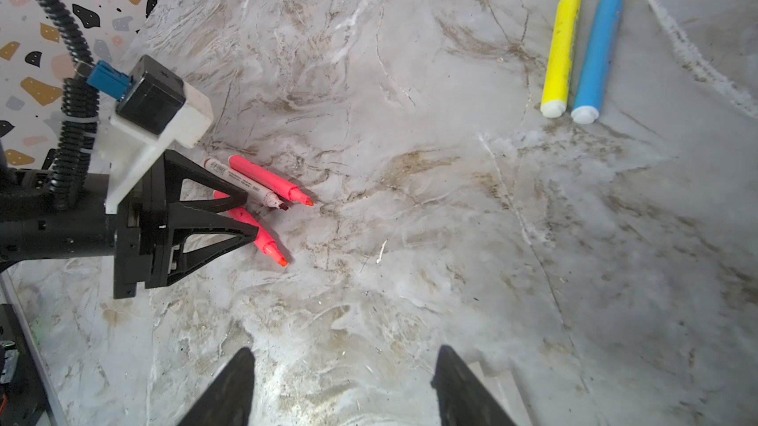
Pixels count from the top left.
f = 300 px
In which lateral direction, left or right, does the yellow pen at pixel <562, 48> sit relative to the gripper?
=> Right
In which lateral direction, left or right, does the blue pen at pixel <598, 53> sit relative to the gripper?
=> Right
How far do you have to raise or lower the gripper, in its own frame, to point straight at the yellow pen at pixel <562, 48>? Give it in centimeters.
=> Up by 7.6 cm
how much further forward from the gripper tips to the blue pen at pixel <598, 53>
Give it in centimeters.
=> 16.7 cm
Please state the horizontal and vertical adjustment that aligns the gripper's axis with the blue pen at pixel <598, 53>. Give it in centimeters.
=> Right by 18.3 cm and up by 7.4 cm
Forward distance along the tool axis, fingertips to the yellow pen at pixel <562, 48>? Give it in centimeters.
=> 18.1 cm
